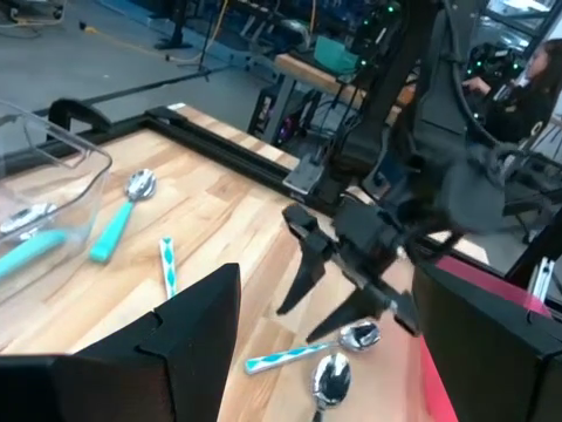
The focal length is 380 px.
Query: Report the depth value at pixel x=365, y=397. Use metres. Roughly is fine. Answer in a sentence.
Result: The distance from the camera to pixel x=365, y=397 is 0.39 metres.
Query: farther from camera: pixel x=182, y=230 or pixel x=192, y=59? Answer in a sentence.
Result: In this photo, of pixel x=182, y=230 and pixel x=192, y=59, the more distant one is pixel x=192, y=59.
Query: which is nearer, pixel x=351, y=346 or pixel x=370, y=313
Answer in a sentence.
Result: Of pixel x=351, y=346 and pixel x=370, y=313, the one in front from the camera's view is pixel x=370, y=313.
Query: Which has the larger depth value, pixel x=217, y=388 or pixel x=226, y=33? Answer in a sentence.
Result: Of the pair pixel x=217, y=388 and pixel x=226, y=33, the one farther out is pixel x=226, y=33.
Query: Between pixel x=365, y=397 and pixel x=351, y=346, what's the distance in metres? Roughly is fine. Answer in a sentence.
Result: Pixel x=351, y=346 lies at a distance from pixel x=365, y=397 of about 0.06 metres.
